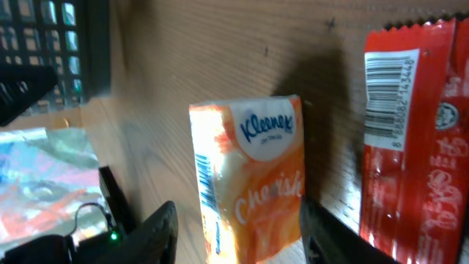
* **fingertips to the printed barcode at column 390, row 66 along approach axis:** 0.3 in
* **sideways alignment to the red stick packet at column 415, row 56:** 2.2 in to the right
* **the printed barcode at column 390, row 66 in-plane gripper correction:** 2.0 in to the right, 2.3 in up
